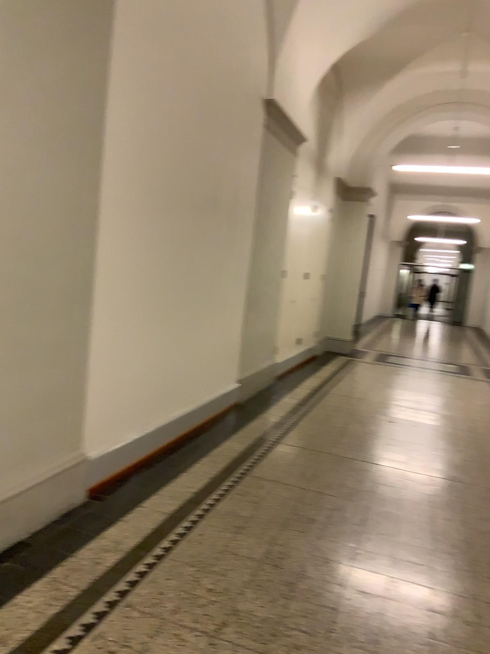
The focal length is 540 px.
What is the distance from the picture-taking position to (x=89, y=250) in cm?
279

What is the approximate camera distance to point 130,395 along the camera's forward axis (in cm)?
340

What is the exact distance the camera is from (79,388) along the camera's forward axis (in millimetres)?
2869

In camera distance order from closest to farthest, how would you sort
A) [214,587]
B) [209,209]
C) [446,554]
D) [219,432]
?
[214,587] → [446,554] → [209,209] → [219,432]

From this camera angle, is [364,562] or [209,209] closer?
[364,562]

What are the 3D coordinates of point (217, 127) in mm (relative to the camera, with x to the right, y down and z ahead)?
(-203, -1434, 4047)

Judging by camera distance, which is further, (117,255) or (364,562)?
(117,255)

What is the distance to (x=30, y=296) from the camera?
2.42 meters

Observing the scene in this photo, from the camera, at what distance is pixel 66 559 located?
8.01ft

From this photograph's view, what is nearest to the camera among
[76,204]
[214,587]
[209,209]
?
[214,587]

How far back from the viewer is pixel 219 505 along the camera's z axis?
10.4 ft

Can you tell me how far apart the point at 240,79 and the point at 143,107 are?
1575 mm

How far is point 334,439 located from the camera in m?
4.64

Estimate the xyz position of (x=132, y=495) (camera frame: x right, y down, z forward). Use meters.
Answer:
(-0.65, 1.02, 3.15)

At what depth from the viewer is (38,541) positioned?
2.56 m

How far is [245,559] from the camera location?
2.61 m

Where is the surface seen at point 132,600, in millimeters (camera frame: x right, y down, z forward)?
(-458, 1153, 2229)

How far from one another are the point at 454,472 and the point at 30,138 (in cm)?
365

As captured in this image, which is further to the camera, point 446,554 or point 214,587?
point 446,554

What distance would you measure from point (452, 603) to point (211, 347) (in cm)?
264

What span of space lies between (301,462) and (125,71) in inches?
112

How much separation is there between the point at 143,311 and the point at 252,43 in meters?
2.61

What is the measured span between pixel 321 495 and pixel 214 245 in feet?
6.72
